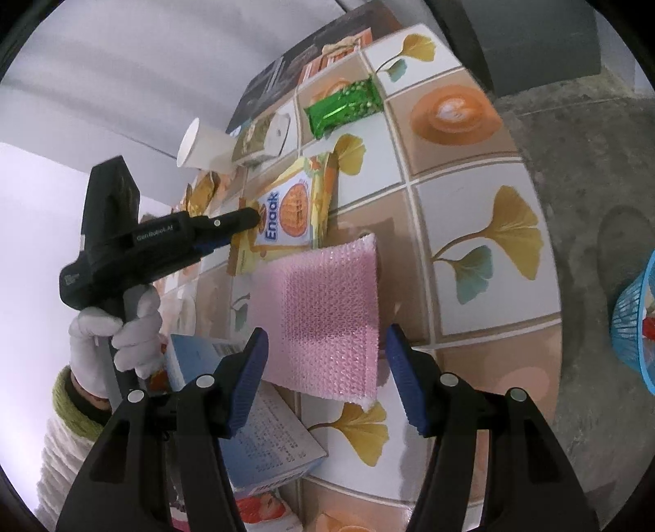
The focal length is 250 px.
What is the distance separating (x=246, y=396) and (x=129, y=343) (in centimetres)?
13.6

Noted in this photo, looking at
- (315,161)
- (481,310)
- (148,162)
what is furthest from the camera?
(148,162)

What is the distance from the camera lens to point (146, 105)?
71.2cm

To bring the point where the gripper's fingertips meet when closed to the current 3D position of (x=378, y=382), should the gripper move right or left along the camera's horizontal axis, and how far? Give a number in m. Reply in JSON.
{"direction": "right", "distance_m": 0.029}

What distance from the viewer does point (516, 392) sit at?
0.062 m

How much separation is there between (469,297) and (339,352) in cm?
7.5

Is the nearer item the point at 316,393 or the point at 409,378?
the point at 409,378

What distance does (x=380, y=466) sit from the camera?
112 millimetres

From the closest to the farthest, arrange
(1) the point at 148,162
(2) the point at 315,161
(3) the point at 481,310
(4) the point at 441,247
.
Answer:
(3) the point at 481,310
(4) the point at 441,247
(2) the point at 315,161
(1) the point at 148,162

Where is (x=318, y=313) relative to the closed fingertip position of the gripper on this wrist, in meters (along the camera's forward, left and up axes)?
(0.019, 0.005, 0.012)

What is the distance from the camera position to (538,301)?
0.310 ft

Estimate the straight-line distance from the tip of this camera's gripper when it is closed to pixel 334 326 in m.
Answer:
0.012

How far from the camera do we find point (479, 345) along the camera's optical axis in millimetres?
103

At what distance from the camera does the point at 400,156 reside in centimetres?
15.8

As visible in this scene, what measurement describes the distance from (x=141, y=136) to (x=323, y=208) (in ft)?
4.275

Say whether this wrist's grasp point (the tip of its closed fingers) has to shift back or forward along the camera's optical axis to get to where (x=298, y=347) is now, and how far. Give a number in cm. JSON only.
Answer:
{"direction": "forward", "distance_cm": 2.3}

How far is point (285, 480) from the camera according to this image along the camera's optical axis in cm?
11.4

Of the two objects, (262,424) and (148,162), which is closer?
(262,424)

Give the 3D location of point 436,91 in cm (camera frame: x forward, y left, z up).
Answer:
(14.8, -8.8, 14.2)

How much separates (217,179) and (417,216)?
344 mm

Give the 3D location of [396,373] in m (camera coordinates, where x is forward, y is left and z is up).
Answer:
(0.099, -0.030, -0.043)

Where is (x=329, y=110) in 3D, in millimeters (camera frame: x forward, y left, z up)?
(195, -4, 145)

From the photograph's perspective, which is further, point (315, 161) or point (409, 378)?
point (315, 161)

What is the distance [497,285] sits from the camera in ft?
0.347

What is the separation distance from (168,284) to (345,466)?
0.454 m

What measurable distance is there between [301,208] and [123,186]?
15.1 cm

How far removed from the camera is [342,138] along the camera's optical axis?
0.661 feet
